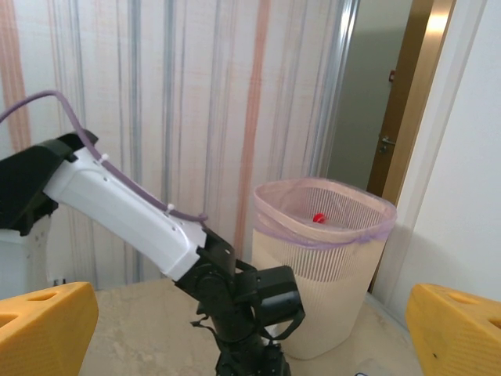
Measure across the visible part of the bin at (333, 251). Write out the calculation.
Physical span ≈ 23.7 cm
Opposite edges: (253, 243), (366, 289)
Apparent span = √((366 − 253)² + (289 − 243)²) = 122 px
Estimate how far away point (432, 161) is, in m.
0.73
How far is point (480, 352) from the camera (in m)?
0.07
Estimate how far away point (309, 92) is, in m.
0.89
